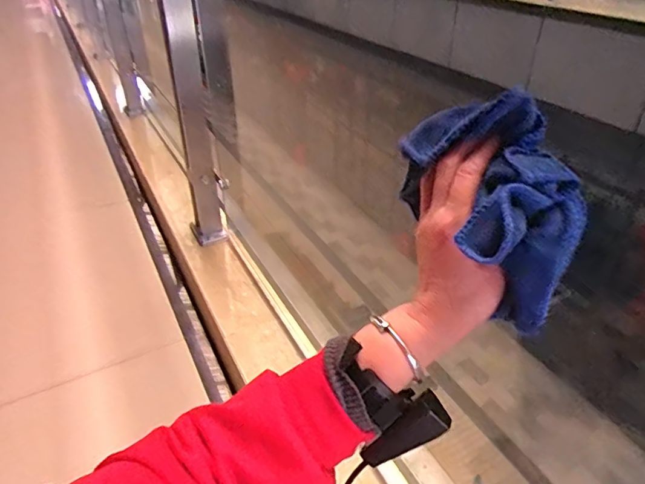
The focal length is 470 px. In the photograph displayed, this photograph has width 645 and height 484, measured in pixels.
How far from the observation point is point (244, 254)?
1.25m

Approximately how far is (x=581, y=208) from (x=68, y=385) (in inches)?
43.15

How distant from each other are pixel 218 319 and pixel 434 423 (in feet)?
2.45

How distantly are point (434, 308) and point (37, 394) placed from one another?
1.02 meters

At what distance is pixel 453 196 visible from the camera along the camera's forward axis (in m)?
0.33

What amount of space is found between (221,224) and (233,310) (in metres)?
0.30

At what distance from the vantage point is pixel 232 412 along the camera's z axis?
0.33 m

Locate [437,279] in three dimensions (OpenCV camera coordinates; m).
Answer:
(0.081, 0.026, 0.326)

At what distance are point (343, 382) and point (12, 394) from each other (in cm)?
99.0

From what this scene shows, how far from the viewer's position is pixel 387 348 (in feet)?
1.10

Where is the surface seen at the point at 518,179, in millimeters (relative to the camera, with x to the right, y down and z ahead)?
(125, -40, 296)

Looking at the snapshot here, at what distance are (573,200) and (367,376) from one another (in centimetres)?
18.1

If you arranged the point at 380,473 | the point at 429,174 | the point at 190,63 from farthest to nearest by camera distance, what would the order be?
1. the point at 190,63
2. the point at 380,473
3. the point at 429,174

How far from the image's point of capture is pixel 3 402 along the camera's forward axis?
99.2cm

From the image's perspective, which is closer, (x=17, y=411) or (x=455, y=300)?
(x=455, y=300)

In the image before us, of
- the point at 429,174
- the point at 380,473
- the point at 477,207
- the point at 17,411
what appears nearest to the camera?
the point at 477,207

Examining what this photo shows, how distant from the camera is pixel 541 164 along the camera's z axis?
0.31 metres

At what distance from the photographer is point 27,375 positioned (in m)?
1.05

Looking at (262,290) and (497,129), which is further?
(262,290)

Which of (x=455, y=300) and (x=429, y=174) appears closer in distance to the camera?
(x=455, y=300)

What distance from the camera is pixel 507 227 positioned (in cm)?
28.2

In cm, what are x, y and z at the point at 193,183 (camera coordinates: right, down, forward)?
(-33.3, -15.3, 120.6)

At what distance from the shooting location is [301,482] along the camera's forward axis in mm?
324
